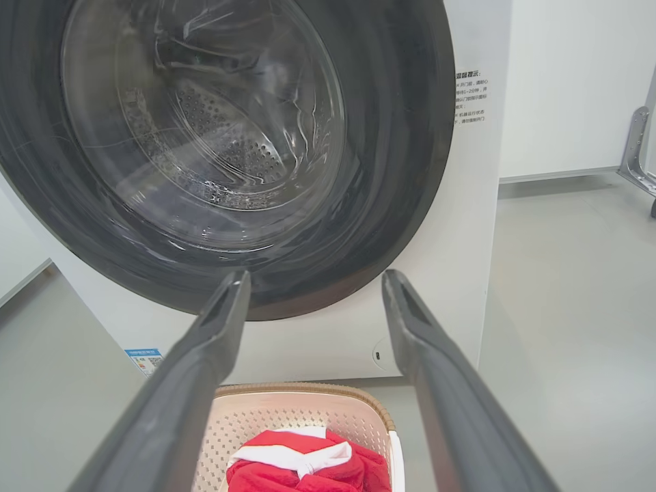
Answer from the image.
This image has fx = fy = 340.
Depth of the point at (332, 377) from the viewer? Roughly 56.2 cm from the viewpoint.
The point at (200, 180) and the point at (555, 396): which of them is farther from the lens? The point at (555, 396) is further away.
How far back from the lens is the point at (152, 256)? Approximately 44.2 cm.
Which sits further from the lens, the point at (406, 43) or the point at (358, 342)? the point at (358, 342)
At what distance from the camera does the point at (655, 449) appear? Looks like 42.2 cm.
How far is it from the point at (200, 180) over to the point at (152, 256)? roughly 11.9 cm
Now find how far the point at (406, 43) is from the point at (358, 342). Approximately 39.1 cm.
